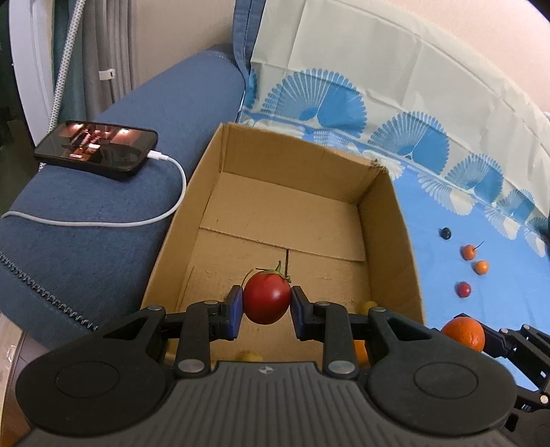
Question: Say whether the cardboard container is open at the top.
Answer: Yes, it is open.

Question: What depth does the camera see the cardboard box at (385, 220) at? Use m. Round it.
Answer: Depth: 0.36 m.

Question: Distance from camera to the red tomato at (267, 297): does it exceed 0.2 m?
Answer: No.

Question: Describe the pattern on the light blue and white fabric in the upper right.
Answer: Fan or scallop shapes

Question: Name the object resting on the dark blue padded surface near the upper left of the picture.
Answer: It is a black smartphone with a white cable plugged in.

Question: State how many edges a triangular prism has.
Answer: A triangular prism has nine edges.

